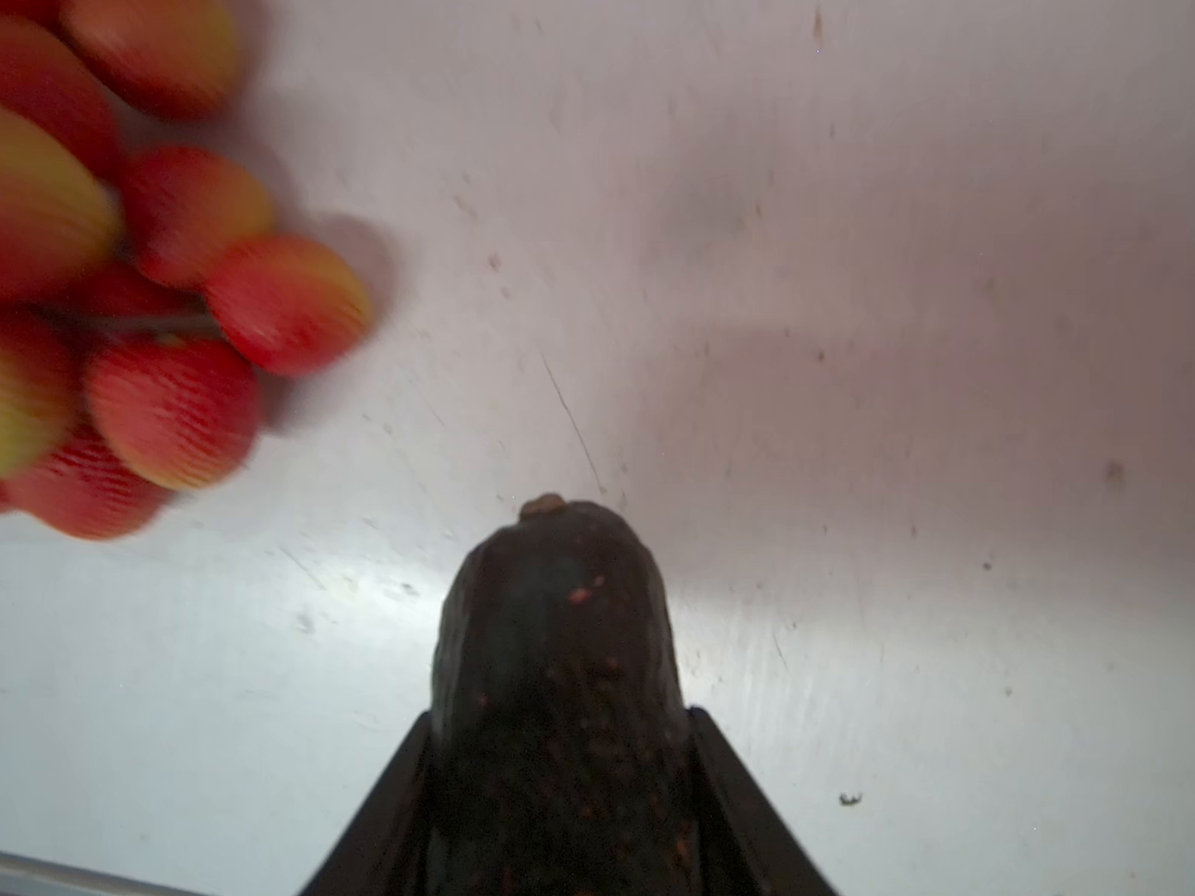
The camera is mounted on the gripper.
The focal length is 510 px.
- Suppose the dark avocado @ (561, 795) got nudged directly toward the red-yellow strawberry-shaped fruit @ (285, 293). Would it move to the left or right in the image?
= left
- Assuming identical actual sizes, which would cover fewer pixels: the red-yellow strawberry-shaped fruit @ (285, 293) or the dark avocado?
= the red-yellow strawberry-shaped fruit
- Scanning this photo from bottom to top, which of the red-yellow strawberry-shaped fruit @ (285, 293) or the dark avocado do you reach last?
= the red-yellow strawberry-shaped fruit
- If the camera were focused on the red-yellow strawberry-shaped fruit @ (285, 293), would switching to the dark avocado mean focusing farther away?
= no
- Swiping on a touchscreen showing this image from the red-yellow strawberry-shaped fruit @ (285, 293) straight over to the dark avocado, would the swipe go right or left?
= right
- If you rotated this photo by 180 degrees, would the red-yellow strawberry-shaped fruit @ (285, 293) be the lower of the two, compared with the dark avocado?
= yes
